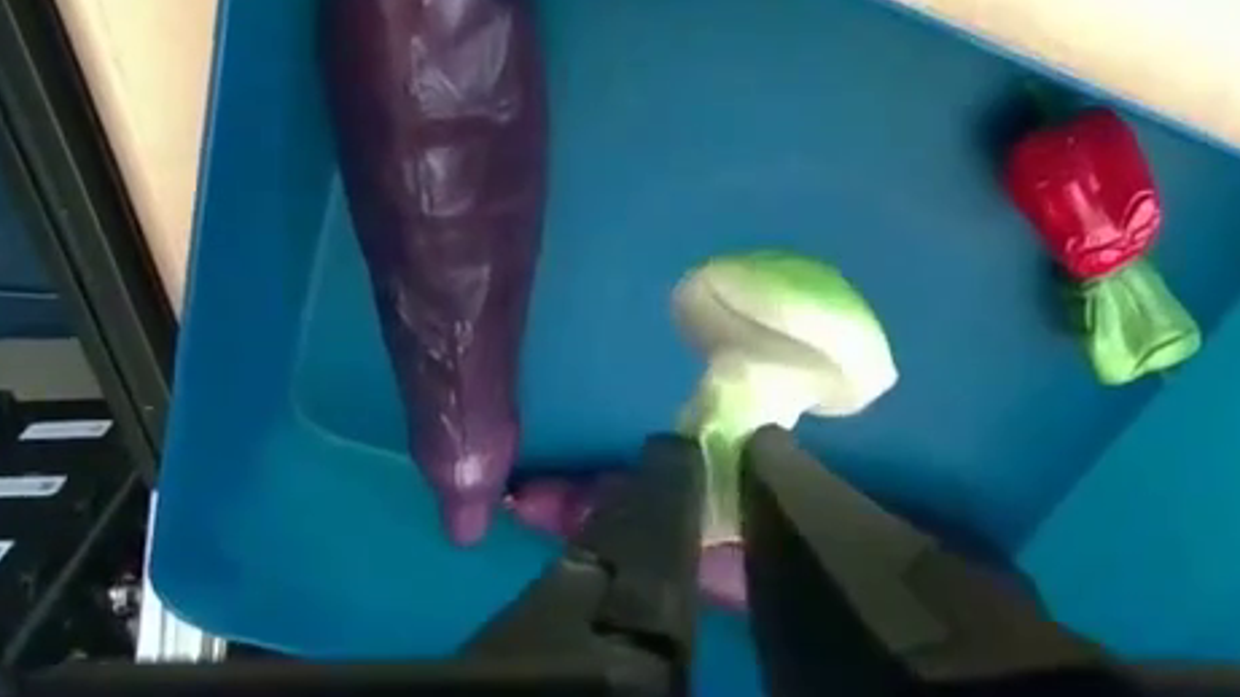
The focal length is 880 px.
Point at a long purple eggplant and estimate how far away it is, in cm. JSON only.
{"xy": [439, 168], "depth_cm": 16.9}
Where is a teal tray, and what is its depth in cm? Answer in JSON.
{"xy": [923, 251], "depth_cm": 23.0}
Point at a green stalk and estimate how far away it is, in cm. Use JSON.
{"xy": [1139, 321], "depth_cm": 21.4}
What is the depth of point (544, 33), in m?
0.200
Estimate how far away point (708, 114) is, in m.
0.210
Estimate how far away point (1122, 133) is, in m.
0.194
